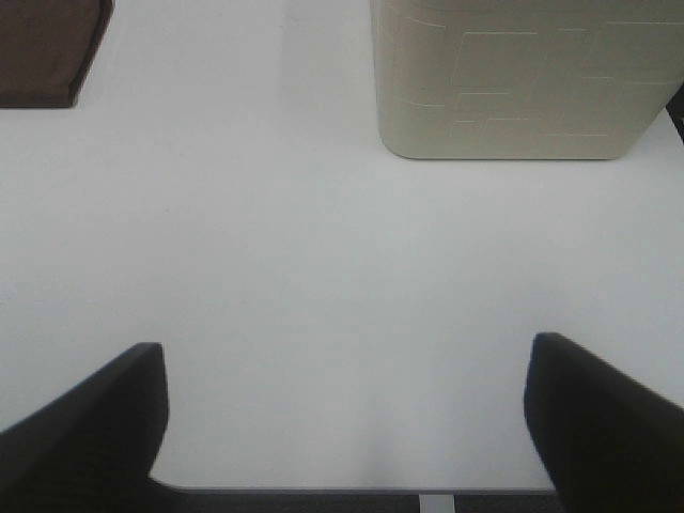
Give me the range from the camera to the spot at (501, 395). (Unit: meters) 0.332 m or so.
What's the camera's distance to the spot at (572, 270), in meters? Approximately 0.382 m.
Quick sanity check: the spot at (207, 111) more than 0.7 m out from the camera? No
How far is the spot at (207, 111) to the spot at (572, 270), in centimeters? Straight line: 32.0 cm.
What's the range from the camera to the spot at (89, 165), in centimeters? Looks like 43.0 cm.
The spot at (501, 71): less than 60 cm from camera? Yes
